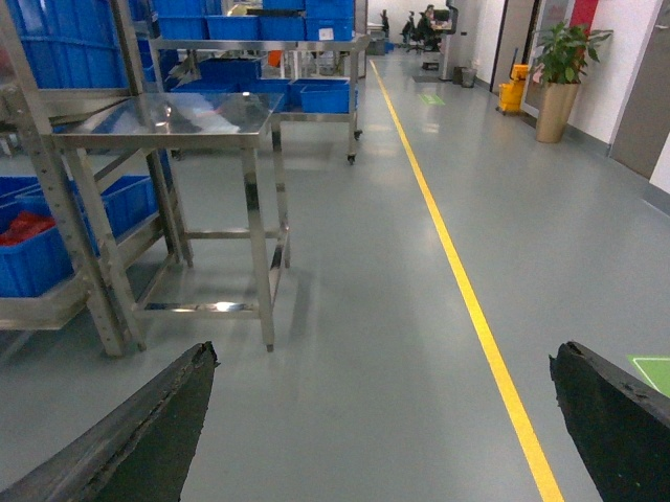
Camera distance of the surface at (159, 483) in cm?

7.6 cm

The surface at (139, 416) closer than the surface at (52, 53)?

yes

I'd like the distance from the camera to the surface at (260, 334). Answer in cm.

159.3 cm

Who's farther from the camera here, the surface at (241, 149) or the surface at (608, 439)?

the surface at (241, 149)

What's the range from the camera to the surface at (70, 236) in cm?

119.9 cm

